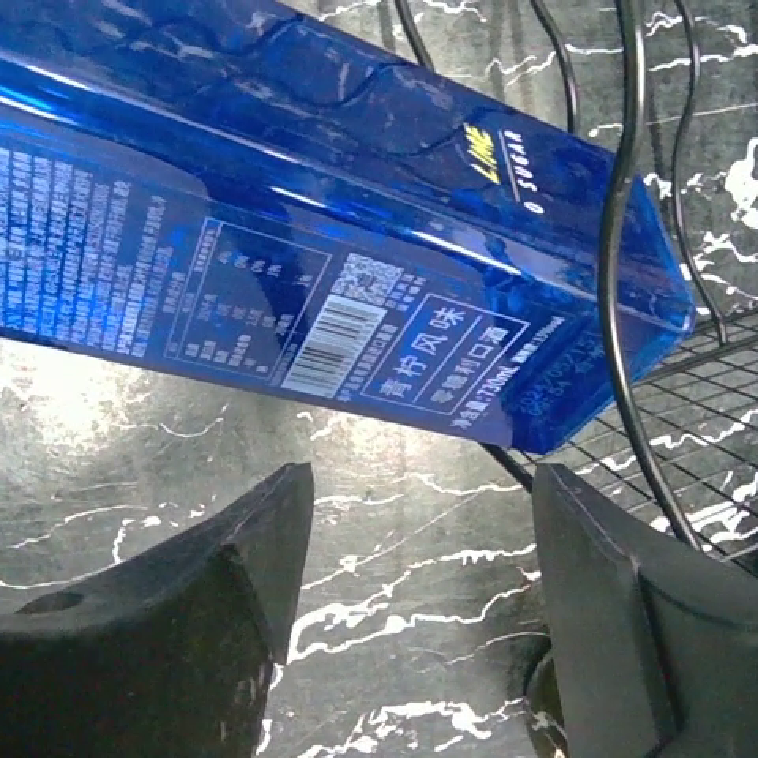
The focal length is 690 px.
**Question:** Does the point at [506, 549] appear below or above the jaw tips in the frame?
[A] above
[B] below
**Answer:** B

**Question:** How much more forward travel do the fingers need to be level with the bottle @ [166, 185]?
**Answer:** 0.009 meters

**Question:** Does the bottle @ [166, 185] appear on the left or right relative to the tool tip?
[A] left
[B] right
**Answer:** A

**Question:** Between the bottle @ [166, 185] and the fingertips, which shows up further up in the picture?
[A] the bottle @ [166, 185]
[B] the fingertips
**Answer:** A

